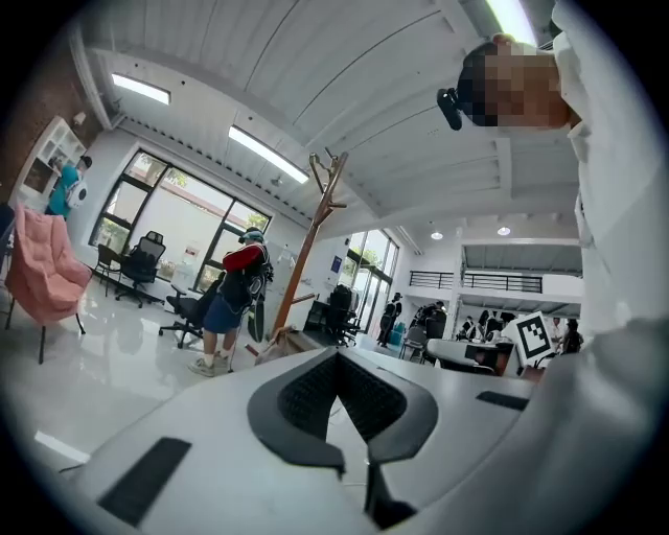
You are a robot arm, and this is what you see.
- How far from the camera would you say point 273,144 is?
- 1870 mm
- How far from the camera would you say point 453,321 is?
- 1004 mm
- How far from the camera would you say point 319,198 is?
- 2949 mm
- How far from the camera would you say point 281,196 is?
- 3224 mm
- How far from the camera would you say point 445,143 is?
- 1218 mm
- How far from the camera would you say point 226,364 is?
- 1372 mm
